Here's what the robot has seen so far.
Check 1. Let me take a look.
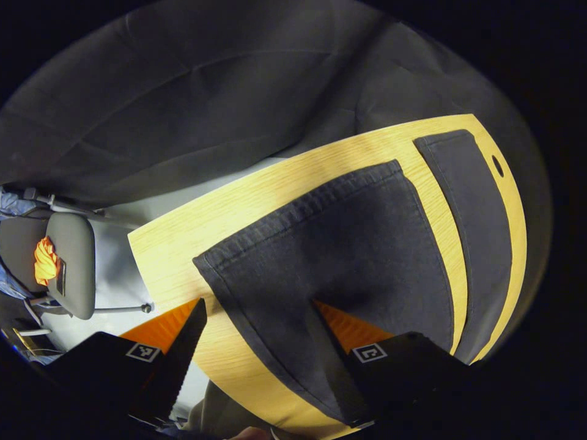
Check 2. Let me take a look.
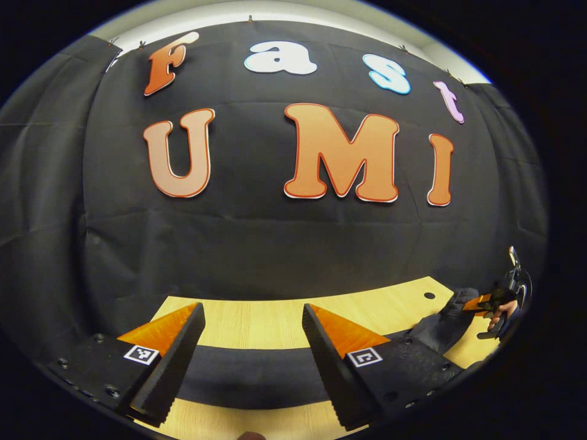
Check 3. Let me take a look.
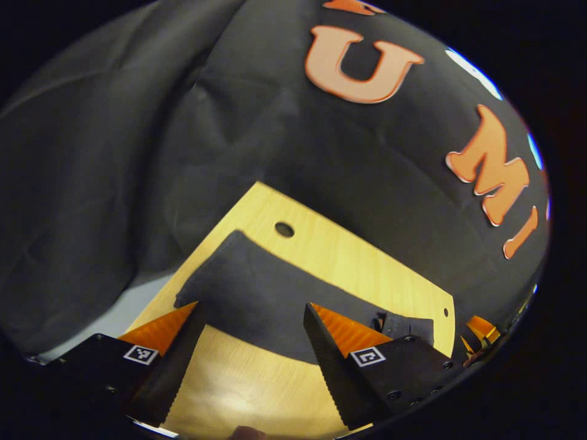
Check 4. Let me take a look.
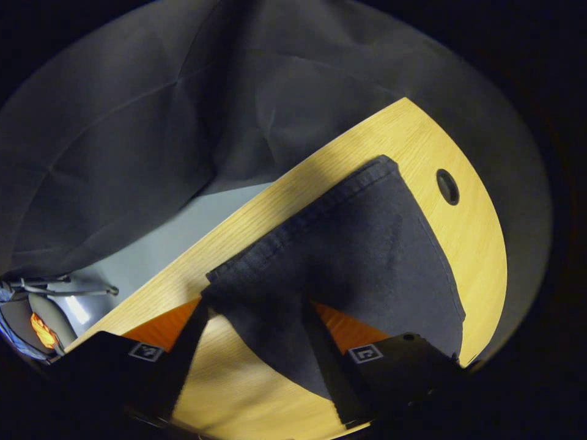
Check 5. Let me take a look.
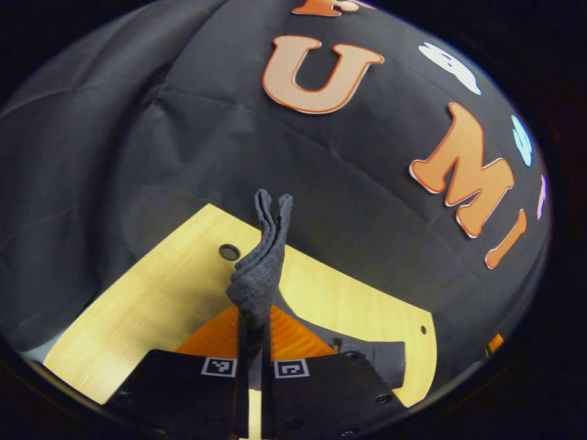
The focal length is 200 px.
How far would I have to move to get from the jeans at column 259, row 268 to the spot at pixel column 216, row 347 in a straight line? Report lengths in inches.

2.7 in.

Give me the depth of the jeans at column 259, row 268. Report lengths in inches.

5.1 in.

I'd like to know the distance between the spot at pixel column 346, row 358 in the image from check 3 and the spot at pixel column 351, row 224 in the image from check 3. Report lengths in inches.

22.9 in.

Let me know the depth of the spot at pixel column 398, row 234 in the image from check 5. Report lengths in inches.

19.0 in.

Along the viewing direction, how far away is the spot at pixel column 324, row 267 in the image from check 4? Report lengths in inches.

5.9 in.

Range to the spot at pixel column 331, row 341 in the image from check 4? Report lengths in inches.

3.4 in.

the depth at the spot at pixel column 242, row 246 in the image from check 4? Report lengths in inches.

5.7 in.

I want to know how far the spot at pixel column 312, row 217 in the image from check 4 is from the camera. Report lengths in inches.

6.0 in.

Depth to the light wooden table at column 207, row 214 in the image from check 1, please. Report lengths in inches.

5.6 in.

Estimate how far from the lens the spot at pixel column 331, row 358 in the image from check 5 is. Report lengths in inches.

2.7 in.

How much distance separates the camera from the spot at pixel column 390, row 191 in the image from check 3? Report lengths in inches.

20.3 in.

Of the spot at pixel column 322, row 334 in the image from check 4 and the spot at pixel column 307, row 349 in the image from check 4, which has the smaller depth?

The spot at pixel column 322, row 334 in the image from check 4.

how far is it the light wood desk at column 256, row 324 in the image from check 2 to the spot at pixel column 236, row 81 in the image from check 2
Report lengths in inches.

33.5 in.

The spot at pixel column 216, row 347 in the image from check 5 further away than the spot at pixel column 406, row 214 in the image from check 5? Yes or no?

No.

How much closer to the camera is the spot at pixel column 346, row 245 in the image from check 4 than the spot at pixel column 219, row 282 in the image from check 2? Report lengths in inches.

17.1 in.

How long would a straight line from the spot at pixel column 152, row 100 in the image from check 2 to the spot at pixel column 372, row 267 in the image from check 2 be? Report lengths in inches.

39.4 in.

